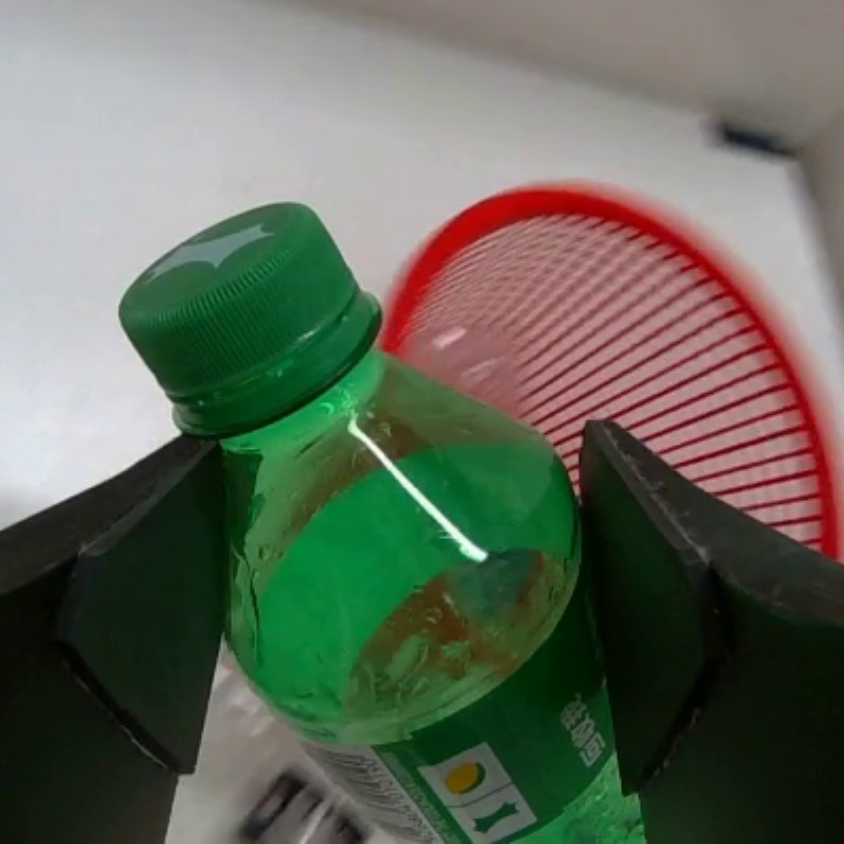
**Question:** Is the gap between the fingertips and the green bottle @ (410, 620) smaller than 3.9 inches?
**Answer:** yes

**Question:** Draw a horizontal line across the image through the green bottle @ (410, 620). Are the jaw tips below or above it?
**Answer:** above

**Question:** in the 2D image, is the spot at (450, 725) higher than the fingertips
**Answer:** no

